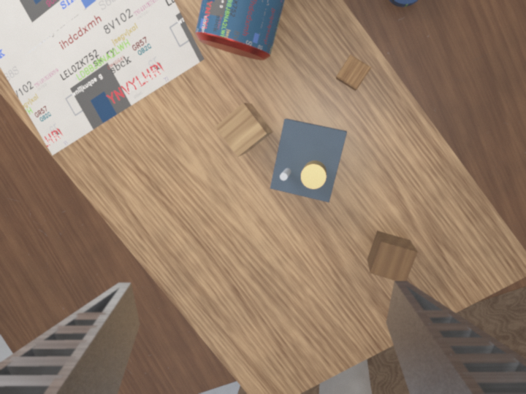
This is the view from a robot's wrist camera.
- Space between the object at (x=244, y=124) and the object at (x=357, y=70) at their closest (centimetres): 7.6cm
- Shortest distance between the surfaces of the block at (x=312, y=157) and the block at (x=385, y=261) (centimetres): 5.8cm
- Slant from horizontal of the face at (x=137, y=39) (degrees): 0 deg
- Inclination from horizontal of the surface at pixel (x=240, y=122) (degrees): 0 deg
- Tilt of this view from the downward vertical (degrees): 17 deg
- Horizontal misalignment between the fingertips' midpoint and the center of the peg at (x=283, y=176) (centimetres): 2.2cm
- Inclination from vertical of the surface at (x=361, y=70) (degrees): 90 deg
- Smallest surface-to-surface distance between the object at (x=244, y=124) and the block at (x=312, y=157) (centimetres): 1.1cm
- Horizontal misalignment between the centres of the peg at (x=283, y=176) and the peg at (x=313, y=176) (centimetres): 2.5cm
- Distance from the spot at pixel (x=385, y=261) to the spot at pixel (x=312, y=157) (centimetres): 11.7cm
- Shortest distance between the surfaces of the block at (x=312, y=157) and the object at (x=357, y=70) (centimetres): 3.7cm
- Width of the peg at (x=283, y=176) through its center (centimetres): 0.7cm
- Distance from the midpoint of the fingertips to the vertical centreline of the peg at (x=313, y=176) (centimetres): 0.4cm
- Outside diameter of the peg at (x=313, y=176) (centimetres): 2.2cm
